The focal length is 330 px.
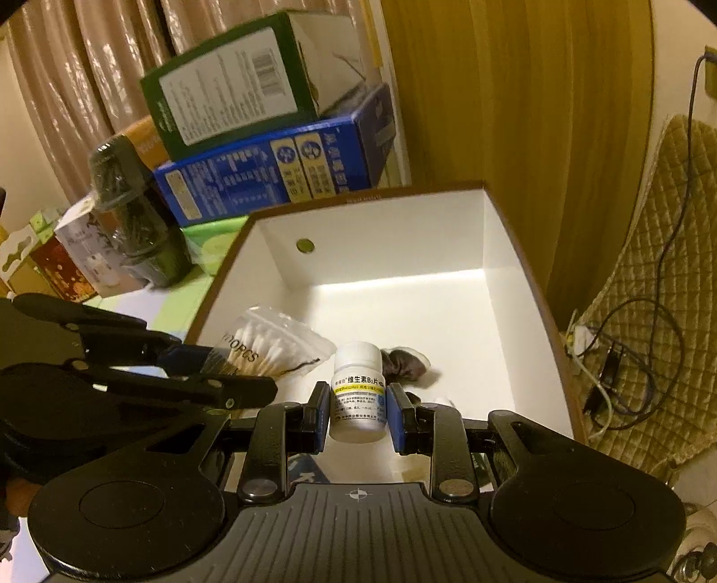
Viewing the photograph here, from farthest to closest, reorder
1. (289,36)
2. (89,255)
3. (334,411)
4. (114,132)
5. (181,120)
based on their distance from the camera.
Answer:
(114,132) → (89,255) → (181,120) → (289,36) → (334,411)

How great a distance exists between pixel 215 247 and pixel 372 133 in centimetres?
25.1

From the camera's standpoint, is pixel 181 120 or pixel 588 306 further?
pixel 588 306

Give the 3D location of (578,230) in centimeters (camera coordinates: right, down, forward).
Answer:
(44.8, -16.3, 55.7)

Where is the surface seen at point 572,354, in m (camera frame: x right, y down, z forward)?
(0.430, 0.086, 0.567)

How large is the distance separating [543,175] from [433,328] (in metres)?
0.35

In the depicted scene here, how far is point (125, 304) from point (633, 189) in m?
0.99

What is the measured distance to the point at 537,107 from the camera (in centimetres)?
34.3

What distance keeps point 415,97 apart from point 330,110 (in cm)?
15.6

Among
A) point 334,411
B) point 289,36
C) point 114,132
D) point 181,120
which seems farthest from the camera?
point 114,132

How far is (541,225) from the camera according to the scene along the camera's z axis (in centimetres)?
54.7

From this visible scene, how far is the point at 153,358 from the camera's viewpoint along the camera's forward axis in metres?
0.16

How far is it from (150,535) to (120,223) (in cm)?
50.6

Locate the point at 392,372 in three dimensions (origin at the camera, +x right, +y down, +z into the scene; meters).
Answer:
(0.029, 0.050, 0.269)

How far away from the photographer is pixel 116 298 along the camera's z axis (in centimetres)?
51.1

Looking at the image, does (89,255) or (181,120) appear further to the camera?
(89,255)

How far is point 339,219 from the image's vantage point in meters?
0.33

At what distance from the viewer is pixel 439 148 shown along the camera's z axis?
45.3 centimetres

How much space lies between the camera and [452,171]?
0.48 metres

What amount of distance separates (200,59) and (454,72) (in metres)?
0.30

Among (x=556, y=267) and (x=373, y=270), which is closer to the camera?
(x=373, y=270)

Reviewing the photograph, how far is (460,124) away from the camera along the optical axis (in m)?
0.41

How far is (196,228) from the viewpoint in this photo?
409 mm
